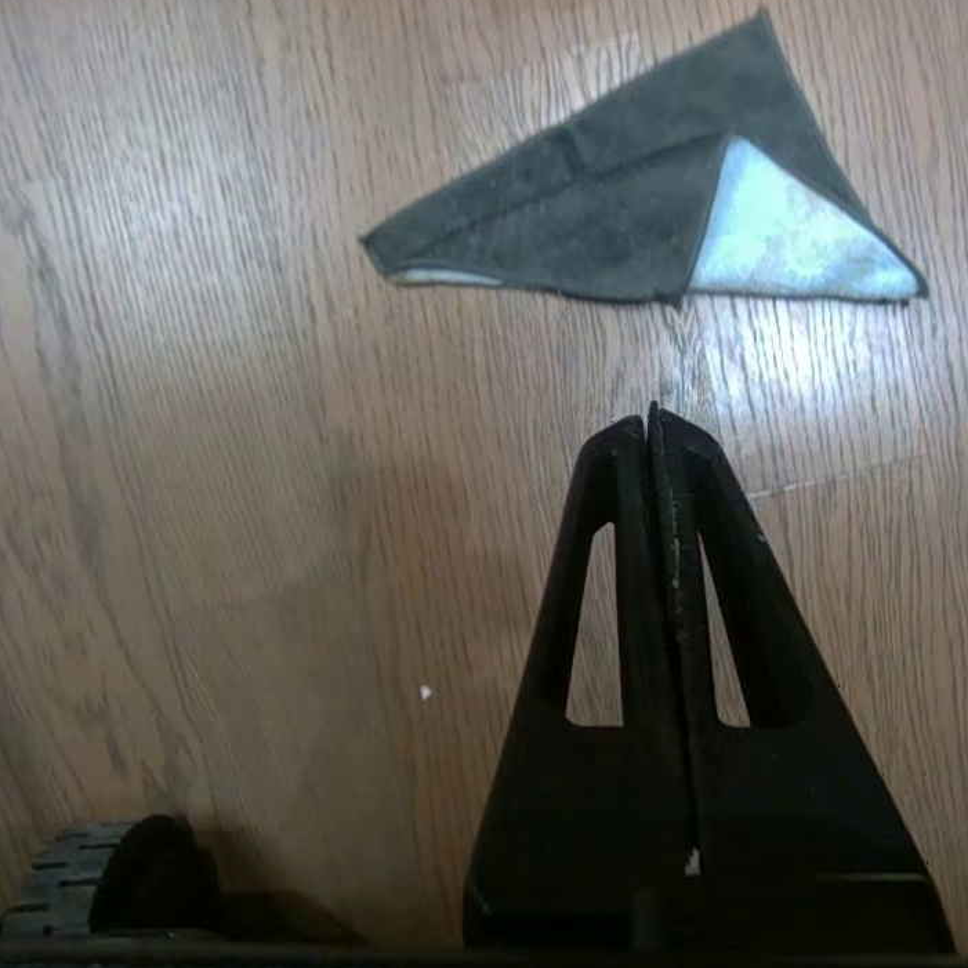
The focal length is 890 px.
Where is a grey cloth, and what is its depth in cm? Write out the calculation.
Location: (576, 220)
Opposite edges: (562, 124), (651, 300)
Span in the image = √((651 - 562)² + (300 - 124)²) = 197 px
True span ≈ 12.5 cm
Depth = focal length · true span / span in the image = 890 · 12.5 / 197 = 56.5 cm
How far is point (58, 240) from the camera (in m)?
0.58
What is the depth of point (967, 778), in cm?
57.0
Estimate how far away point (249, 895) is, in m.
0.60
